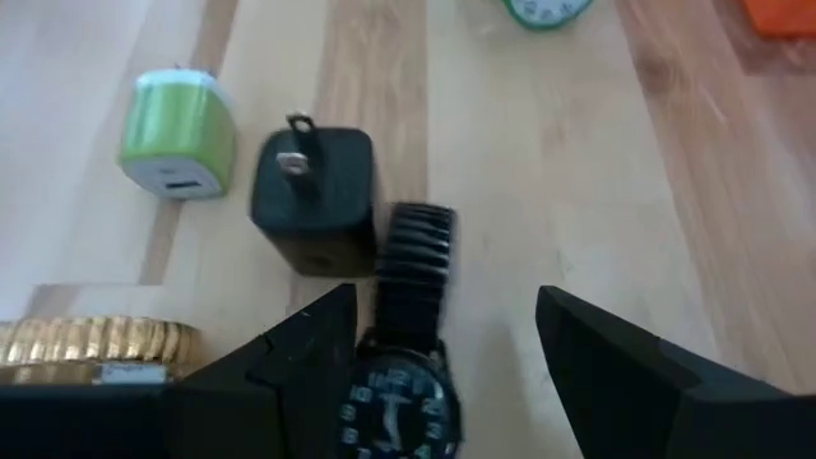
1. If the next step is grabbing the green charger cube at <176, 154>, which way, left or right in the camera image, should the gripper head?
Left.
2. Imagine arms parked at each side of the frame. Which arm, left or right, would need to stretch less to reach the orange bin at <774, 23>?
Right.
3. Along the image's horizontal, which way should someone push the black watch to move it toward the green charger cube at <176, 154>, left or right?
Left.
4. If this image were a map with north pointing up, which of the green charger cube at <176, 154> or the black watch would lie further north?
The green charger cube.
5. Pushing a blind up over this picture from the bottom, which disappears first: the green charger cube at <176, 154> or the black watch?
The black watch.
